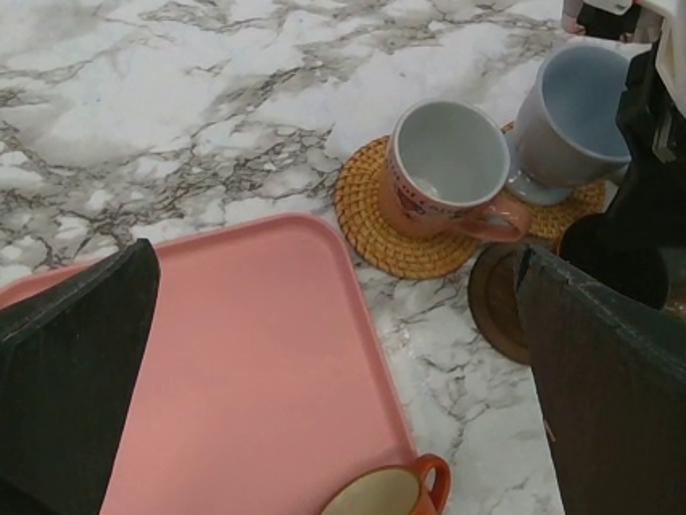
camera to the pink mug distance pls
a. 39.0 cm
b. 91.0 cm
c. 59.6 cm
d. 139.1 cm
a. 39.0 cm

camera to the woven coaster at (x=406, y=256) distance pls
a. 28.2 cm
b. 42.1 cm
b. 42.1 cm

camera to the pink tray distance pls
a. 17.8 cm
b. 4.1 cm
c. 36.9 cm
d. 8.6 cm
c. 36.9 cm

